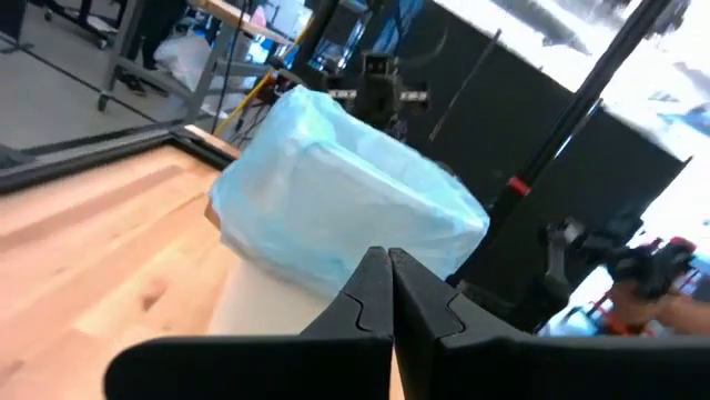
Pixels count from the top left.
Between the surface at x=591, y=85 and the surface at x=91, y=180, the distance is 89.6 cm.
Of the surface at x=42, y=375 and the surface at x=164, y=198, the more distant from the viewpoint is the surface at x=164, y=198.
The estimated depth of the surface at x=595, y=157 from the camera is 212.6 cm.
